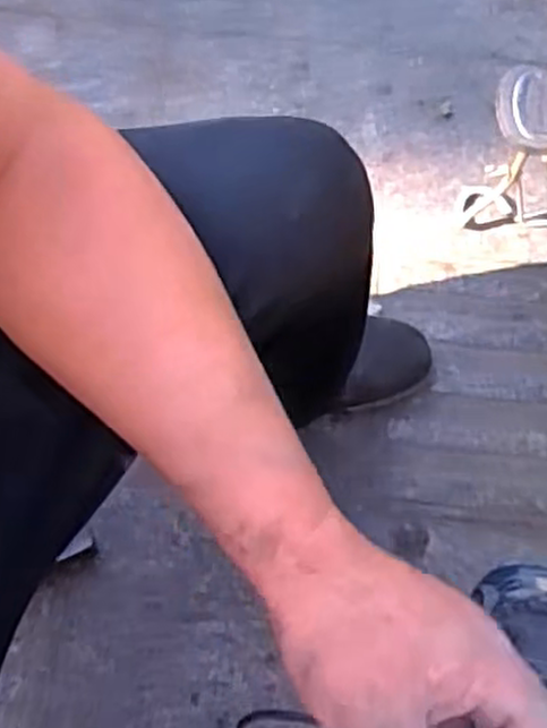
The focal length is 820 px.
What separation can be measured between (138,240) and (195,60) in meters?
0.764

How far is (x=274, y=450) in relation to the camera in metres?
0.368

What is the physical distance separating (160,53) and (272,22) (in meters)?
0.162

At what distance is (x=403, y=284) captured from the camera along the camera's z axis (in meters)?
0.986

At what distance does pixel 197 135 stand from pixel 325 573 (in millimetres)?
239

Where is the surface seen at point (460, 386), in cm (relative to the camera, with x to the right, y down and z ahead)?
(21.7, 2.3, 96.3)

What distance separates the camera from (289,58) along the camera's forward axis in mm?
1060

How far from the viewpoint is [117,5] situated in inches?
42.20

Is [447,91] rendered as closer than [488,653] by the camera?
No

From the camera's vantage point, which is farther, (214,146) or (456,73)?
(456,73)

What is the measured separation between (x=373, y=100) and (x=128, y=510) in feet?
1.955

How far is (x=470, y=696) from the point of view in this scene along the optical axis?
344mm

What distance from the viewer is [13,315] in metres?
0.393

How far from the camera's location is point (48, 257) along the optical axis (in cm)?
36.2

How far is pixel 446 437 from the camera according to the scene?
3.124 ft

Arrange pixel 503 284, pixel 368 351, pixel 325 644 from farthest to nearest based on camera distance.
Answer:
pixel 503 284, pixel 368 351, pixel 325 644

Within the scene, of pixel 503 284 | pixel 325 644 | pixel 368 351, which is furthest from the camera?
pixel 503 284

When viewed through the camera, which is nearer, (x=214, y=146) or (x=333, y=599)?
(x=333, y=599)

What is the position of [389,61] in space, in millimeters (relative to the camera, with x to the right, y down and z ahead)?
(158, -412, 1064)

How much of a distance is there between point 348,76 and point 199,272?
2.508 feet

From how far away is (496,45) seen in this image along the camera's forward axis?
107.6cm

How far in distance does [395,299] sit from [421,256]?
0.212 feet

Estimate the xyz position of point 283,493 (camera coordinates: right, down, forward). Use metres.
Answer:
(0.005, 0.053, 0.362)
